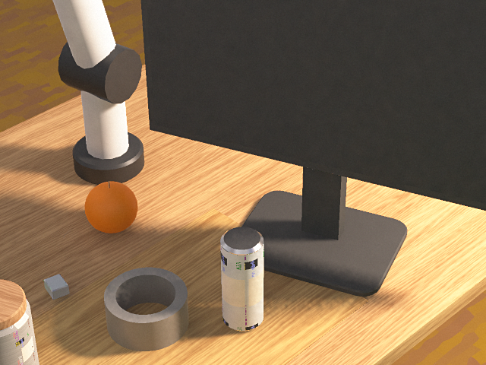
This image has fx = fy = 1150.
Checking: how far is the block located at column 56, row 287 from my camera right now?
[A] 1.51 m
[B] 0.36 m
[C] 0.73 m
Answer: [A]
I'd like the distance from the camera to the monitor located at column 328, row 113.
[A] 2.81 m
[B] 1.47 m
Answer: [B]
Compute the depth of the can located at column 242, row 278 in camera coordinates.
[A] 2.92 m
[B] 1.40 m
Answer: [B]
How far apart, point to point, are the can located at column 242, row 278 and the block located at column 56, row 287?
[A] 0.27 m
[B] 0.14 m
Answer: [A]
